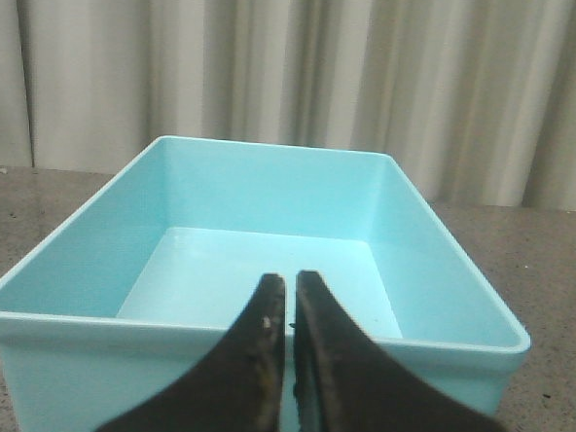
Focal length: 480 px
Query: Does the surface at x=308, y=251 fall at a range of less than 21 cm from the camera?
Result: nope
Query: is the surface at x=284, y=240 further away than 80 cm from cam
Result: nope
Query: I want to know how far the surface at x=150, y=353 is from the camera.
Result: approximately 21.4 cm
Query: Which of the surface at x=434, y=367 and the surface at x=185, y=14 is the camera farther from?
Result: the surface at x=185, y=14
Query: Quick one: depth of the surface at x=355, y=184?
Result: approximately 50.6 cm
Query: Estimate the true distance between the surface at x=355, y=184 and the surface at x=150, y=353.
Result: approximately 33.4 cm
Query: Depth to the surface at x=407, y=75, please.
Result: approximately 66.6 cm
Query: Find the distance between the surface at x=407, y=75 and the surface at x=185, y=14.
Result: approximately 31.1 cm
